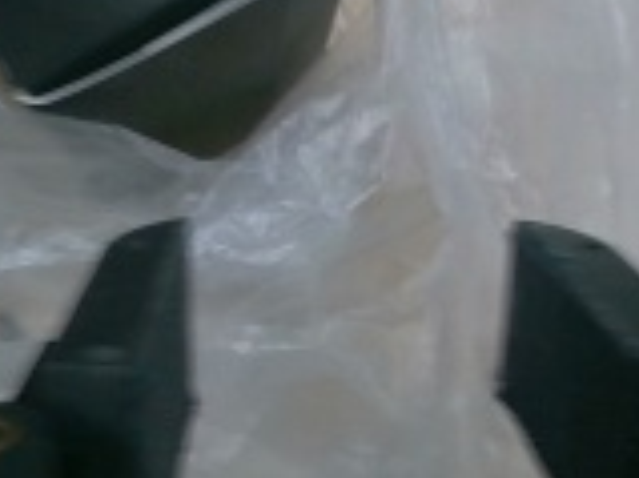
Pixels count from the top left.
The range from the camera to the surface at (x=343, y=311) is 140 millimetres.
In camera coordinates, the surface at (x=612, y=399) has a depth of 77 millimetres.
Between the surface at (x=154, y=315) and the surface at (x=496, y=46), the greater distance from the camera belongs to the surface at (x=496, y=46).
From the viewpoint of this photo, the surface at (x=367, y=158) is 150 millimetres away.
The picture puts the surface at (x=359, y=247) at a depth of 144 millimetres.
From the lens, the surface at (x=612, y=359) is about 77 millimetres away.
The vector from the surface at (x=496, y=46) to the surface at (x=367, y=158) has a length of 34 millimetres.
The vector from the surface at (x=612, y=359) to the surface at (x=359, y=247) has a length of 70 millimetres.
